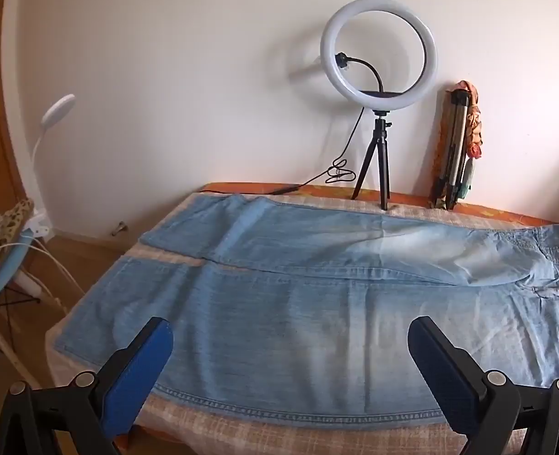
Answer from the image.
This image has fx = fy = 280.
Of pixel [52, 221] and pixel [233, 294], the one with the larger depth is pixel [52, 221].
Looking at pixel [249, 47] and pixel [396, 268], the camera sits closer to pixel [396, 268].
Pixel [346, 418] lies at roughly 23.7 cm from the camera.
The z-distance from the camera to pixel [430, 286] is 39.4 cm.
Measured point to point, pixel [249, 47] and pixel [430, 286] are 69.2 cm apart.
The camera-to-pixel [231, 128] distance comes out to 77.1 cm.
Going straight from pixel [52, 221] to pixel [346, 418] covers 191.0 cm.
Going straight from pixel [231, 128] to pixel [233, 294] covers 53.0 cm.
